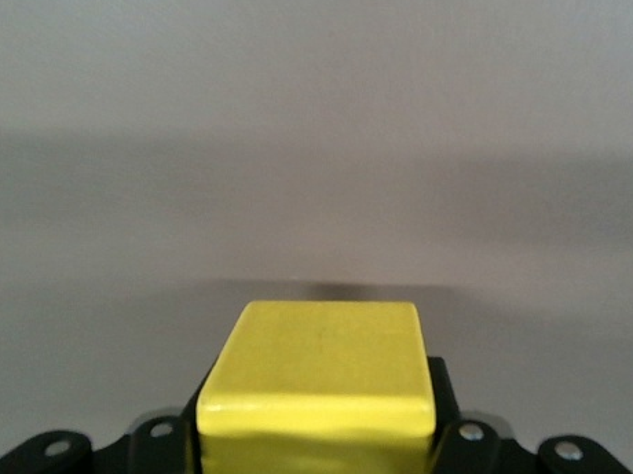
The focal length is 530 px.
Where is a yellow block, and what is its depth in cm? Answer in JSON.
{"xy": [318, 416], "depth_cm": 11.7}
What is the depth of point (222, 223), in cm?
18.5
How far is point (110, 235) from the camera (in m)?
0.188
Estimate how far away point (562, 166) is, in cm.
17.7
